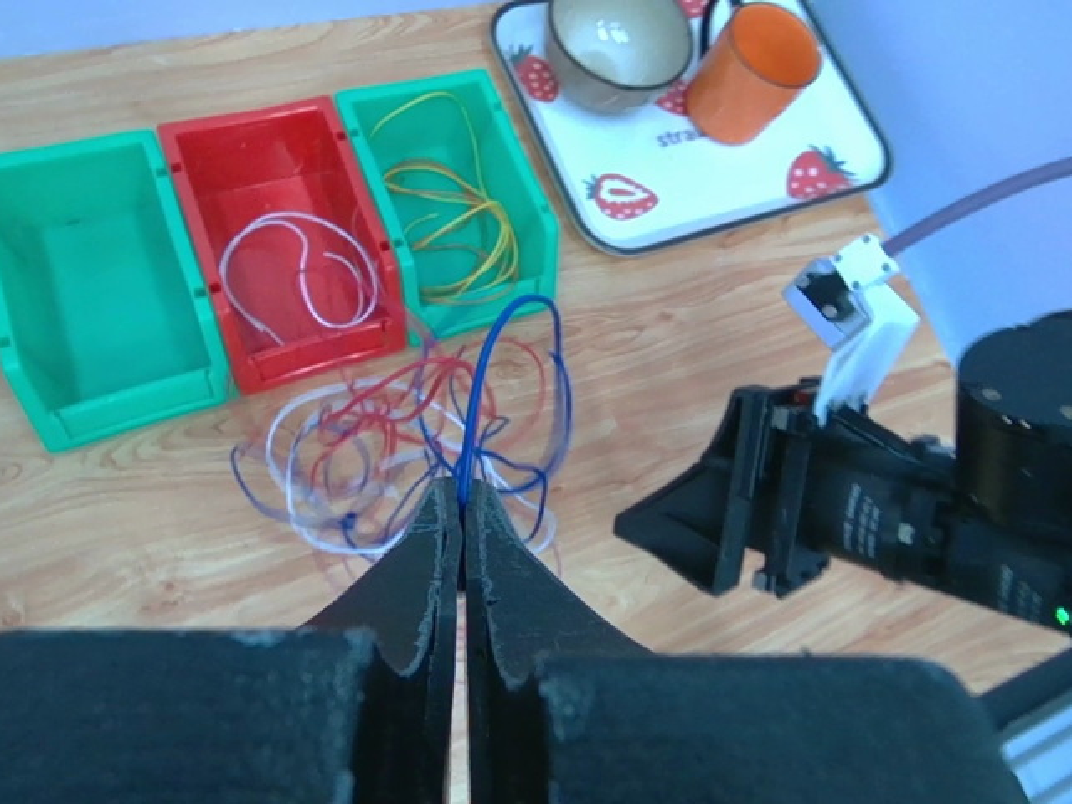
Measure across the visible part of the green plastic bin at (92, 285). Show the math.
Real size: about 18.4 cm
Opposite edges: (52, 145), (132, 428)
Size in pixels = sqrt((132 - 52)^2 + (428 - 145)^2) = 294 px
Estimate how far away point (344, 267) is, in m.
0.552
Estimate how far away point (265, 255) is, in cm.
54.1
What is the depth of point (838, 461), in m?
0.315
